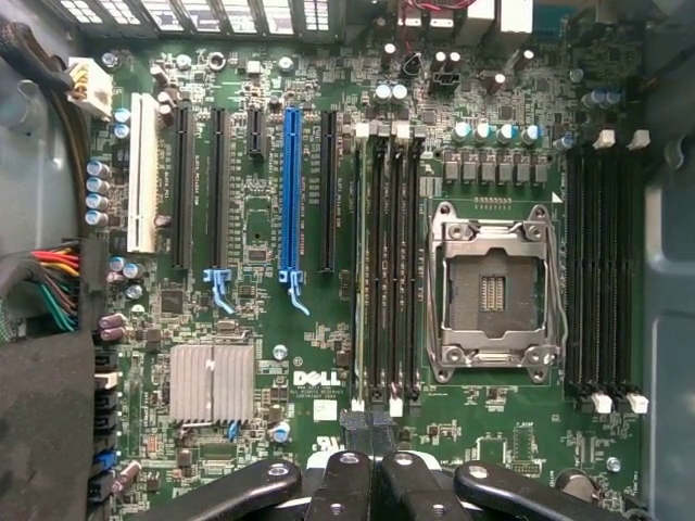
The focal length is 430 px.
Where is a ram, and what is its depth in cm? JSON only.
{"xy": [358, 272], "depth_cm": 24.4}
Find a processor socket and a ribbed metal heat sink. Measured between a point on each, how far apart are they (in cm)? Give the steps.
Processor socket: pixel (494, 287), depth ≈ 24.8 cm
Ribbed metal heat sink: pixel (209, 382), depth ≈ 23.7 cm
Gap in the image plane ≈ 17.1 cm
Depth gap = 24.8 − 23.7 = 1.1 cm
Straight-line distance = √(gap in the image plane² + depth gap²) = √(17.1² + 1.1²) = 17.1 cm
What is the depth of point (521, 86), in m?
0.253
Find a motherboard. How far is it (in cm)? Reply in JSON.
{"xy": [262, 232], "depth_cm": 24.7}
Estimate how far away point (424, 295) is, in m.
0.247
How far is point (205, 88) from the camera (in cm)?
24.7
